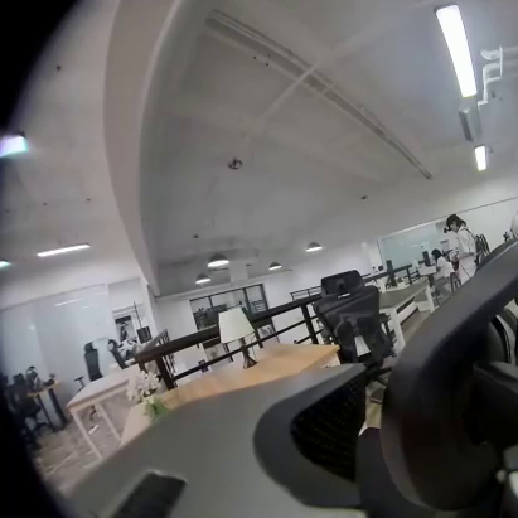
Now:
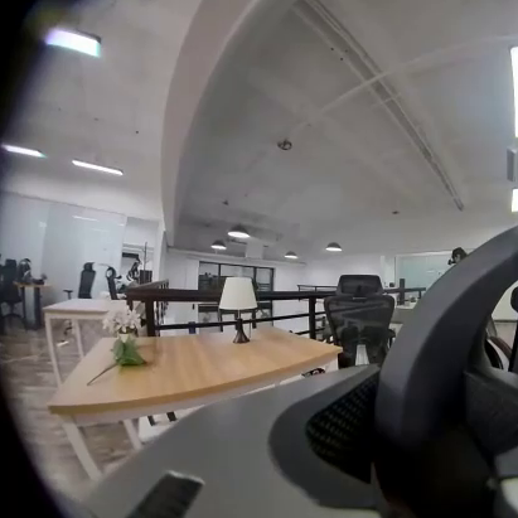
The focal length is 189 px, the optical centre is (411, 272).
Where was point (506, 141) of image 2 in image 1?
[454, 103]
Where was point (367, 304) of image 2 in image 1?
[354, 297]
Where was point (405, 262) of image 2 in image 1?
[387, 243]
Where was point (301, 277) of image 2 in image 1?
[291, 284]
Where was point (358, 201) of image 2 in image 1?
[325, 195]
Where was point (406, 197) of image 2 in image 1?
[371, 179]
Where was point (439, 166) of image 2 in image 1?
[395, 142]
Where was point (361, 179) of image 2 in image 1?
[321, 174]
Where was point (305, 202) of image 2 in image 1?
[273, 211]
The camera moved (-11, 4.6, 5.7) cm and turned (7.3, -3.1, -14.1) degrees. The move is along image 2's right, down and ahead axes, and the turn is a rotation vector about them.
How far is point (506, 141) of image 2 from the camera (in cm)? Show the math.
In image 1: (454, 103)
Lens distortion: too large to triangulate
Depth by eye ≈ 263.1 cm
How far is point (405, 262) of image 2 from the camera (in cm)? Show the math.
In image 1: (387, 243)
Lens distortion: small
Corrected for the turn = (387, 243) rotated by (-7.3, 3.1, 14.1) degrees = (402, 264)
Disparity in x = 402 - 405 = -3 px, too small to triangulate
Depth by eye ≈ 600.7 cm
